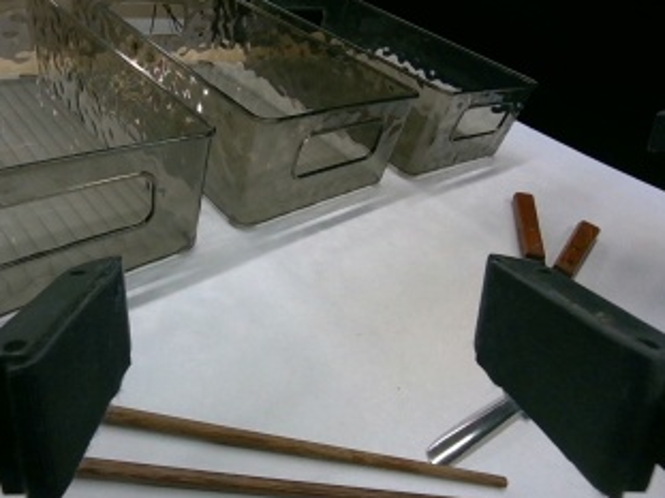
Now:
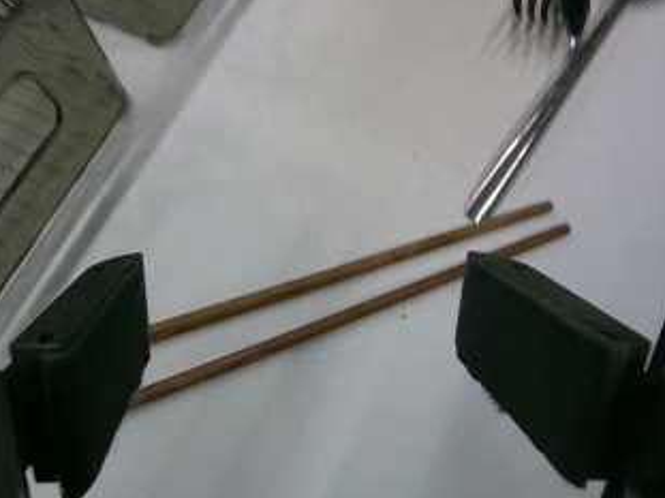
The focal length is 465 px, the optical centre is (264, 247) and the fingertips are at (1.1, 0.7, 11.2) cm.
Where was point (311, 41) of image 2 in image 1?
[345, 276]
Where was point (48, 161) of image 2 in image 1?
[107, 246]
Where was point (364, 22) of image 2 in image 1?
[389, 283]
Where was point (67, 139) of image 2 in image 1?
[134, 241]
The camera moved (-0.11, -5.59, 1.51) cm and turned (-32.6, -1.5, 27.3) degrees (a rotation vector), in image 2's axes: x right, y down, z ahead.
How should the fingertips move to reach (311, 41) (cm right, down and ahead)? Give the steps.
Same point in image 1: (345, 276)
Lens distortion: small
Without the rotation = (345, 276) rotated by (32.6, 1.5, -27.3) degrees = (306, -55)
Disparity in y = -55 - 41 = -96 px
Pixels from centre = -55 - 247 = -302 px
Depth = (focal length * move down - pixels from centre * move ahead) / disparity = (465 * (-5.59) - (-302) * 1.51) / (-96) = (-2599.35 - (-456.02)) / (-96) = -2143.33 / (-96) = 22.3 cm
Right of the camera = (x - centre x) * depth / focal length = (311 - 264) * 22.3 / 465 = 2.3 cm
Down from the camera = (y - centre y) * depth / focal length = (41 - 247) * 22.3 / 465 = -9.9 cm
Offset = (right, down, depth) - fingertips = (2.3, -9.9, 22.3) - (1.1, 0.7, 11.2) = (1.2, -10.6, 11.1) cm
Between the fingers? no
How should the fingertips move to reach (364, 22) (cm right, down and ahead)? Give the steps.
Same point in image 1: (389, 283)
Lens distortion: small
Without the rotation = (389, 283) rotated by (32.6, 1.5, -27.3) degrees = (357, -74)
Disparity in y = -74 - 22 = -96 px
Pixels from centre = -74 - 247 = -321 px
Depth = (focal length * move down - pixels from centre * move ahead) / disparity = (465 * (-5.59) - (-321) * 1.51) / (-96) = (-2599.35 - (-484.71)) / (-96) = -2114.64 / (-96) = 22.0 cm
Right of the camera = (x - centre x) * depth / focal length = (364 - 264) * 22.0 / 465 = 4.7 cm
Down from the camera = (y - centre y) * depth / focal length = (22 - 247) * 22.0 / 465 = -10.6 cm
Offset = (right, down, depth) - fingertips = (4.7, -10.6, 22.0) - (1.1, 0.7, 11.2) = (3.6, -11.3, 10.8) cm
Between the fingers? no
